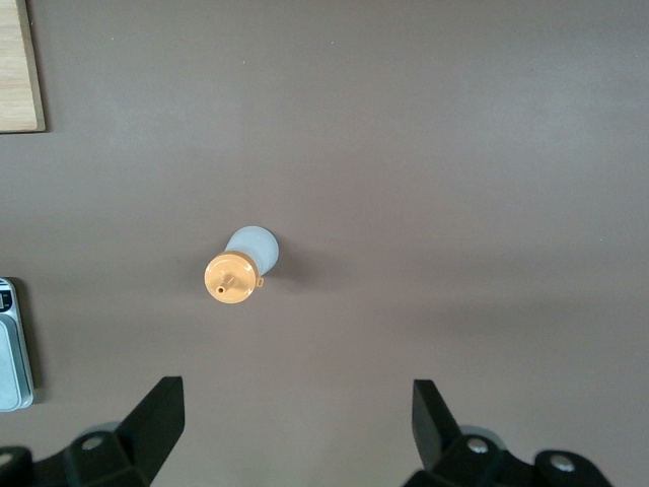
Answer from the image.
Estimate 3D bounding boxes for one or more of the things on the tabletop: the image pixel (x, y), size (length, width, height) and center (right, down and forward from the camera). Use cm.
1. bottle with orange cap: [233, 275]; [6.0, 5.6, 18.3]; [-9.0, 2.0, 46.9] cm

